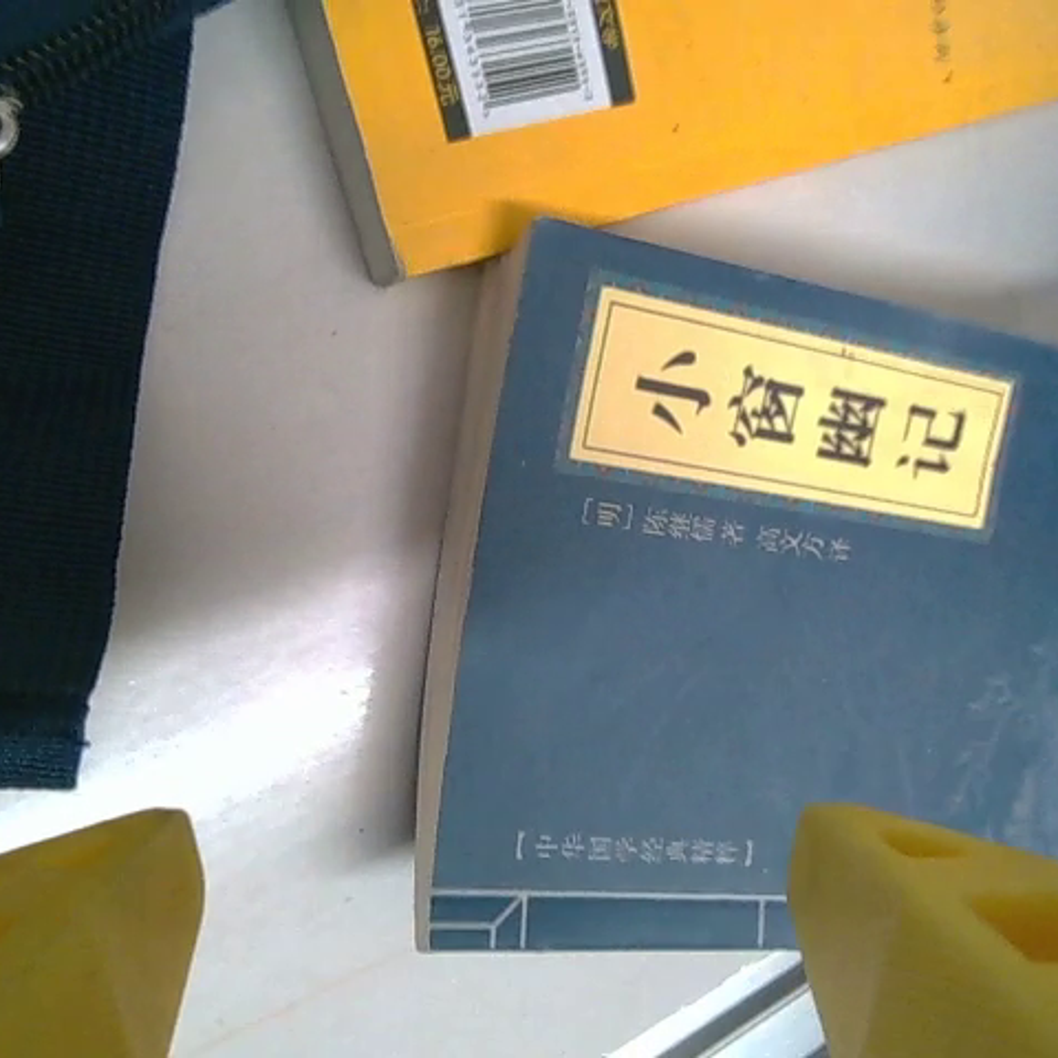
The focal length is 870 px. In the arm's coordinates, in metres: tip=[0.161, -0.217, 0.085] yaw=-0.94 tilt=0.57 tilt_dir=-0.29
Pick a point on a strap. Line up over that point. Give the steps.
Strap: at (9, 596)
Where the gripper would land: (313, 679)
Error right in the image: about -0.047 m
Error up in the image: about 0.022 m
Image right, in the arm's axes = (cos(yaw), sin(yaw)) = (cos(-0.94), sin(-0.94)) = (0.590, -0.808)
Image up, in the arm's axes = (-sin(yaw), cos(yaw)) = (0.808, 0.590)
Move = error right * image right + error up * image up = -0.047 * (0.590, -0.808) + 0.022 * (0.808, 0.590) = (-0.010, 0.051) m
New position = tip + move = (0.161, -0.217) + (-0.010, 0.051) = (0.151, -0.166) m
Length of the move = sqrt((-0.010)^2 + 0.051^2) = 0.052 m
Lined up already (within 0.02 m)? 0.052 >= 0.02, so no
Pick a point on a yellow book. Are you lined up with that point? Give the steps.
Yellow book: at (474, 115)
Where the gripper would land: (313, 679)
Error right in the image: about 0.028 m
Error up in the image: about 0.097 m
Image right, in the arm's axes = (cos(yaw), sin(yaw)) = (cos(-0.94), sin(-0.94)) = (0.590, -0.808)
Image up, in the arm's axes = (-sin(yaw), cos(yaw)) = (0.808, 0.590)
Move = error right * image right + error up * image up = 0.028 * (0.590, -0.808) + 0.097 * (0.808, 0.590) = (0.095, 0.035) m
New position = tip + move = (0.161, -0.217) + (0.095, 0.035) = (0.256, -0.182) m
Length of the move = sqrt(0.095^2 + 0.035^2) = 0.101 m
Lined up (within 0.02 m)? 0.101 >= 0.02, so no
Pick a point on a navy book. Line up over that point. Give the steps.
Navy book: at (794, 545)
Where the gripper would land: (313, 679)
Error right in the image: about 0.087 m
Error up in the image: about 0.022 m
Image right, in the arm's axes = (cos(yaw), sin(yaw)) = (cos(-0.94), sin(-0.94)) = (0.590, -0.808)
Image up, in the arm's axes = (-sin(yaw), cos(yaw)) = (0.808, 0.590)
Move = error right * image right + error up * image up = 0.087 * (0.590, -0.808) + 0.022 * (0.808, 0.590) = (0.069, -0.057) m
New position = tip + move = (0.161, -0.217) + (0.069, -0.057) = (0.230, -0.274) m
Length of the move = sqrt(0.069^2 + (-0.057)^2) = 0.089 m
Lined up already (within 0.02 m)? 0.089 >= 0.02, so no
